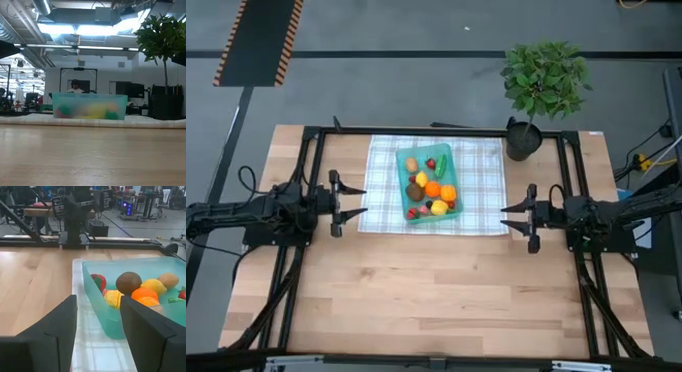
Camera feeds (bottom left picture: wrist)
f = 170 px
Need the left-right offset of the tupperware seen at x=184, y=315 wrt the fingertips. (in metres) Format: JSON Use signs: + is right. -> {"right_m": 0.163}
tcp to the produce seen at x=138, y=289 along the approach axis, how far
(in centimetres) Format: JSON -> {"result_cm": 22.0}
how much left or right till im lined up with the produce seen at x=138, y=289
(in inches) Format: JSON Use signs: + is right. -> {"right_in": 4.3}
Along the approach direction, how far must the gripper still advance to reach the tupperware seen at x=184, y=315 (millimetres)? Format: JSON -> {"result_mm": 141}
